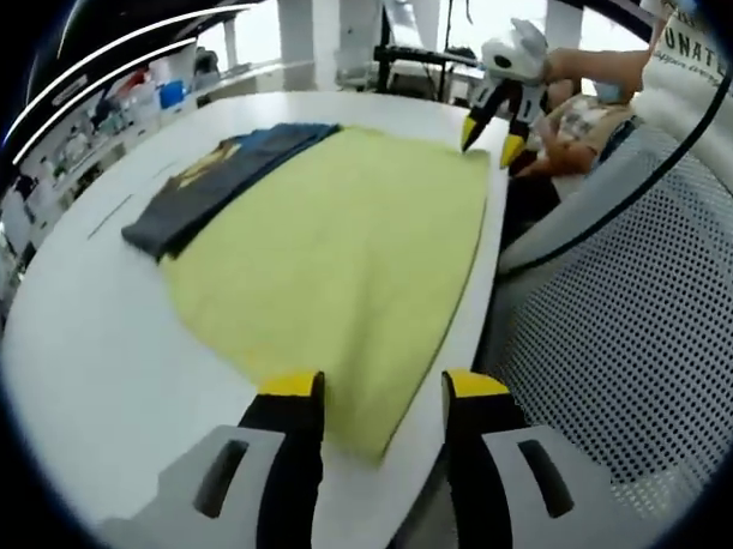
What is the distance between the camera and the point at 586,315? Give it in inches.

3.6 in

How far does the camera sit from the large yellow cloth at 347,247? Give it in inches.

7.7 in

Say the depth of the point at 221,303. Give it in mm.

164 mm

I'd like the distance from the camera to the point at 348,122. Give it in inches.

15.5 in

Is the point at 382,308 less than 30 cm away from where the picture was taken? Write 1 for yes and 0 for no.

1

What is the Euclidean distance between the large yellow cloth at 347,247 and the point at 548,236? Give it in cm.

15.4 cm

